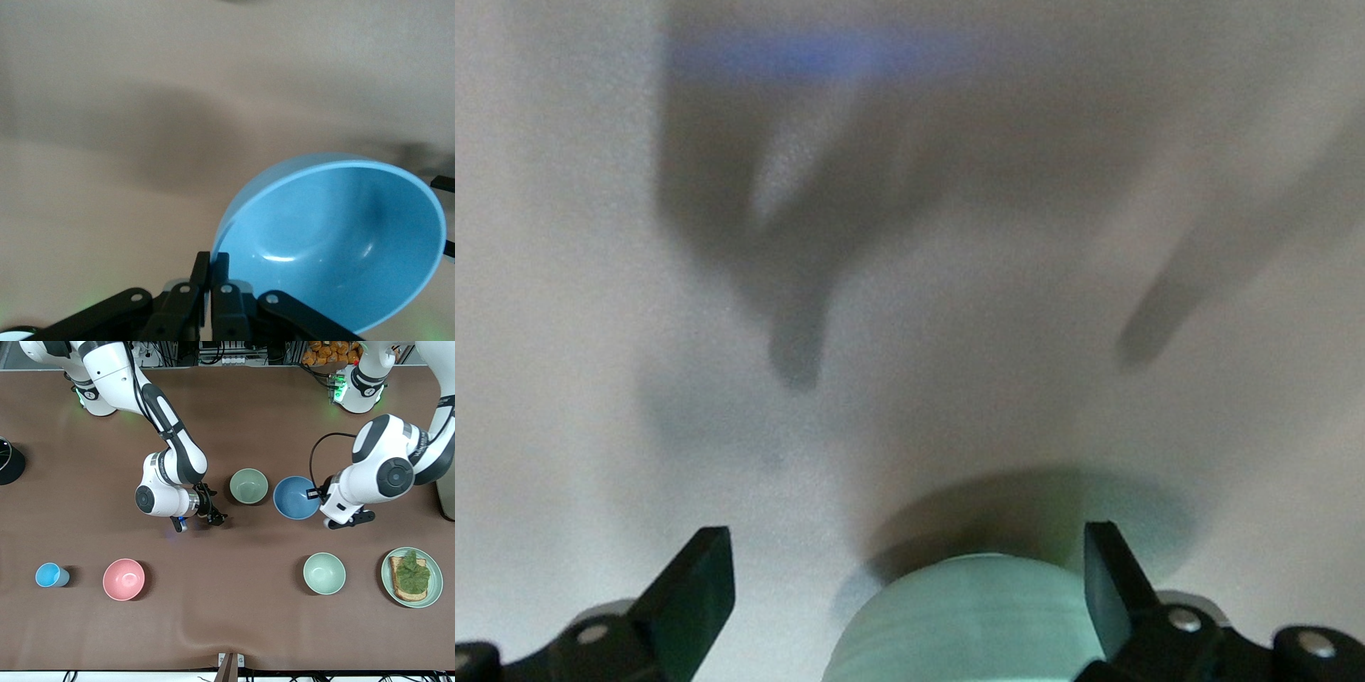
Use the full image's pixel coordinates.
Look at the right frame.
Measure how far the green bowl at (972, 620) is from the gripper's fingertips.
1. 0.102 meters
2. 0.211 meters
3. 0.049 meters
3. 0.049 meters
